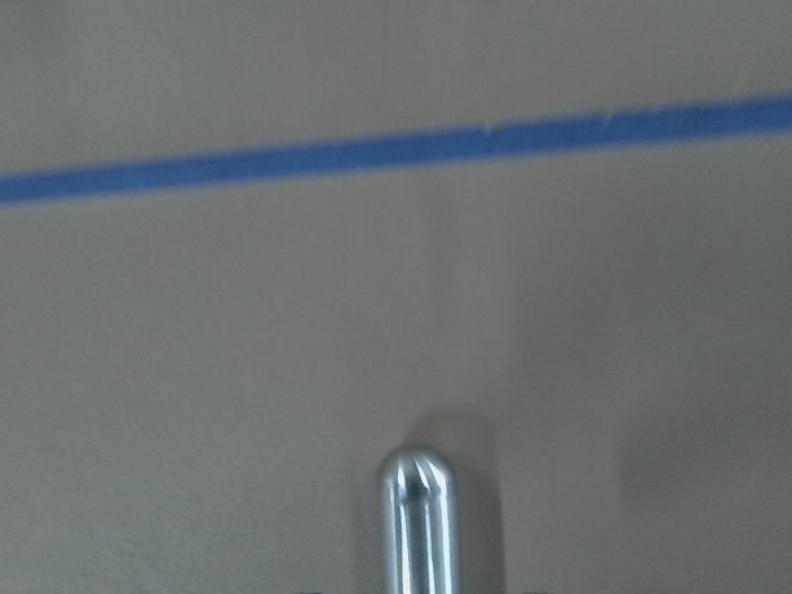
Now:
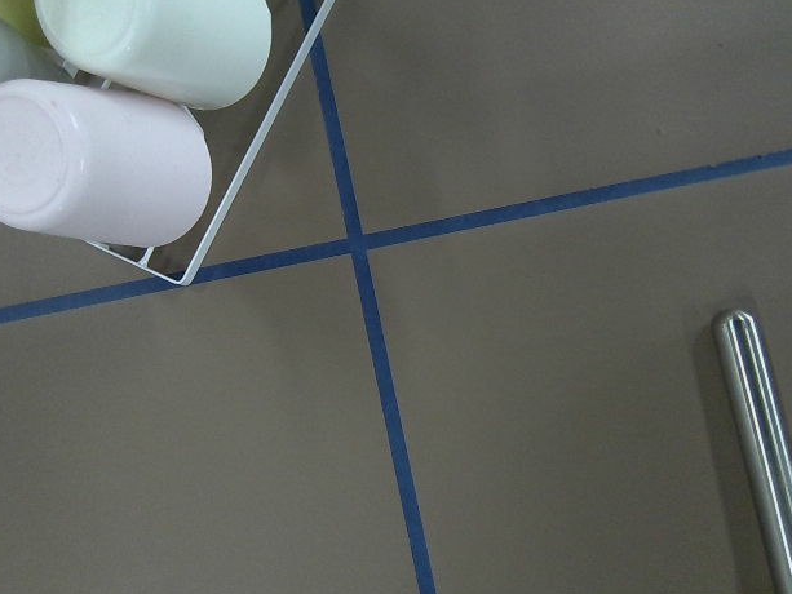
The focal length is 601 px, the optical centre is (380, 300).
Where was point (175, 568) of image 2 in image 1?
out of view
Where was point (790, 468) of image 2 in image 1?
out of view
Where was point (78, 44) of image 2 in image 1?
out of view
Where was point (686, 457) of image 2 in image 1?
out of view
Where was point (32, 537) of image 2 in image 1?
out of view
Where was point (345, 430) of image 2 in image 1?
out of view
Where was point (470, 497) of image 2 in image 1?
out of view
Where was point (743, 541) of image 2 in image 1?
out of view
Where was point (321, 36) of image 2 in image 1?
out of view
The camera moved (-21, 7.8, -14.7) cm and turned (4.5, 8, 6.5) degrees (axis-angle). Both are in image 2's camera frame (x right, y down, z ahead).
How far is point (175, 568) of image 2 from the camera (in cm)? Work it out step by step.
Match in image 1: out of view, so can't triangulate
Depth by eye ≈ 37.0 cm
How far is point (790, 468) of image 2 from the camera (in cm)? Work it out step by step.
Match in image 1: out of view, so can't triangulate
Depth by eye ≈ 36.0 cm
